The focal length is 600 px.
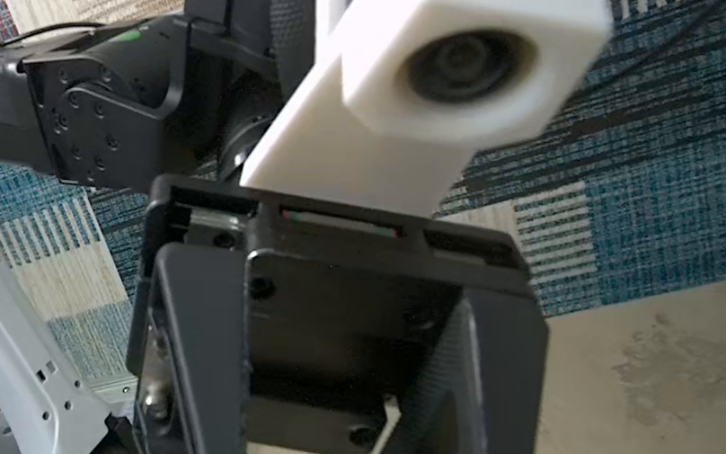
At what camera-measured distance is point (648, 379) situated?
0.62m

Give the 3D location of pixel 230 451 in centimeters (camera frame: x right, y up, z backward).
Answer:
(-2.6, -4.1, -11.9)

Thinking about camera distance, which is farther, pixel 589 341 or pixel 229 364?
pixel 589 341

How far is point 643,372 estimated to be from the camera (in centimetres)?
62.8

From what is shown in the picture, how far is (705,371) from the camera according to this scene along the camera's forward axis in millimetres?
620

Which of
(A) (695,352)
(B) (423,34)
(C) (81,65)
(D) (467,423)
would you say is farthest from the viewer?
(A) (695,352)

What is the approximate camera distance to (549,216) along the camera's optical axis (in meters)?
0.76

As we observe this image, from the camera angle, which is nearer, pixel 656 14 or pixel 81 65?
pixel 81 65

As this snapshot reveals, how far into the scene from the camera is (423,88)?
0.12m

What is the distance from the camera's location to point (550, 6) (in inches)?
4.32

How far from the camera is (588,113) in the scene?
0.72 metres

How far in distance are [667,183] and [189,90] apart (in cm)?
63.1

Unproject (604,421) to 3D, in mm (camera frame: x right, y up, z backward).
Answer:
(181, -147, -589)

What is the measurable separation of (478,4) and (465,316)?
3.03 inches

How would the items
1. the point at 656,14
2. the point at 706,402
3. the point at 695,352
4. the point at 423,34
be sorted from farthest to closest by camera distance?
the point at 656,14, the point at 695,352, the point at 706,402, the point at 423,34

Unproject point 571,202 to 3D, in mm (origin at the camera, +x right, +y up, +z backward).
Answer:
(204, 26, -752)

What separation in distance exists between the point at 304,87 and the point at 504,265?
72 millimetres

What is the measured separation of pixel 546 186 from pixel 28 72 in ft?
1.96

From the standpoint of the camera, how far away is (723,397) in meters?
0.59

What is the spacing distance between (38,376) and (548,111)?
40.5 centimetres

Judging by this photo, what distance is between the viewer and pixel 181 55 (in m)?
0.23

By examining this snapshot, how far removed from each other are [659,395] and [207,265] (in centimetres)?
54.5
